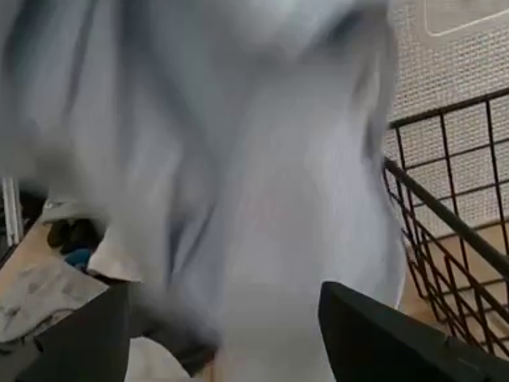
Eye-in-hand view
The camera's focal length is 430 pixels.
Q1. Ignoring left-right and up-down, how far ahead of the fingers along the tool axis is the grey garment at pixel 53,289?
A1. 25.4 centimetres

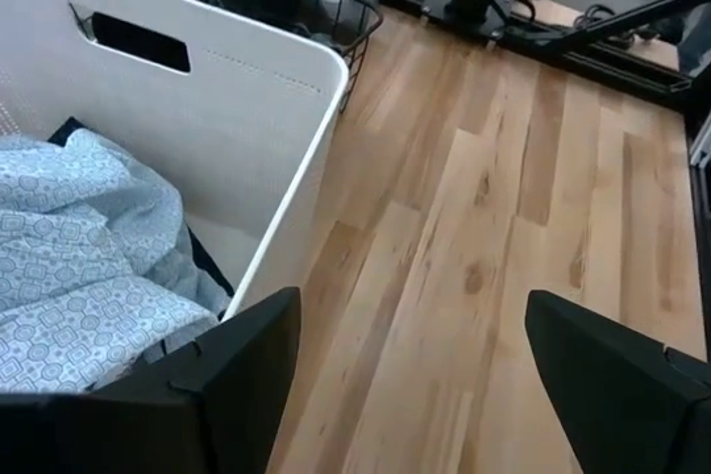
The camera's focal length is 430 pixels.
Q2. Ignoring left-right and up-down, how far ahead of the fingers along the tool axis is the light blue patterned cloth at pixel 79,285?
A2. 8.7 centimetres

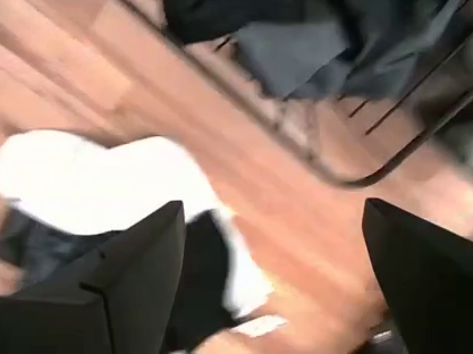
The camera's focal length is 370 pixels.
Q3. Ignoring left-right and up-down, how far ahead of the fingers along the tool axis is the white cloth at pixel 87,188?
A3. 18.7 centimetres

